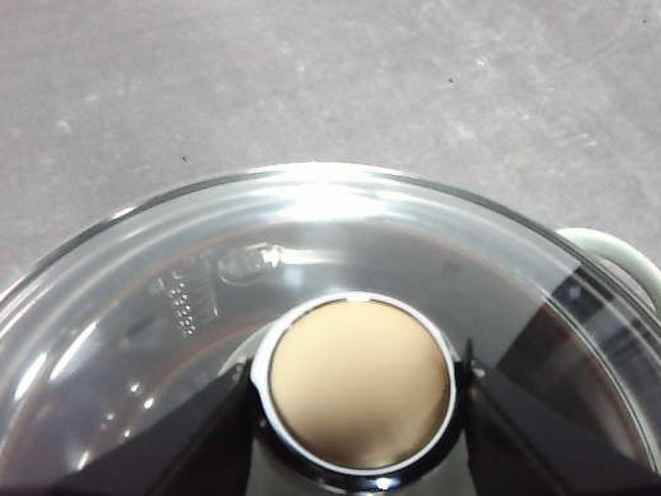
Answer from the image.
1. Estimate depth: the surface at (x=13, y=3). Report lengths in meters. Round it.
I'd estimate 0.50 meters.
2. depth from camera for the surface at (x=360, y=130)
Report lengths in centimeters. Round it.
44 centimeters.
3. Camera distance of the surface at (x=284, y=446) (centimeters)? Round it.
Estimated at 11 centimeters.
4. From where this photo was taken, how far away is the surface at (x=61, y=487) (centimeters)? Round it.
The surface at (x=61, y=487) sits about 8 centimeters away.
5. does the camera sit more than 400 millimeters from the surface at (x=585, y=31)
yes
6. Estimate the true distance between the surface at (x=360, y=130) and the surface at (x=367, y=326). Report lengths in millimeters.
Roughly 338 millimeters in a straight line.
